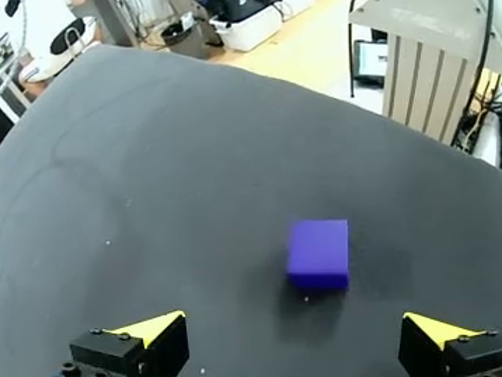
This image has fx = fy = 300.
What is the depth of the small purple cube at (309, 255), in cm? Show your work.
Real size ≈ 2.9 cm
Opposite edges: (289, 255), (347, 255)
Apparent size = 347 − 289 = 58 px
Depth = focal length × real size / apparent size = 300 × 2.9 / 58 = 15.0 cm
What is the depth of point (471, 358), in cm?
5.9
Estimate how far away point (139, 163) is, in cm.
24.5
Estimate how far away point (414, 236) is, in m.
0.173
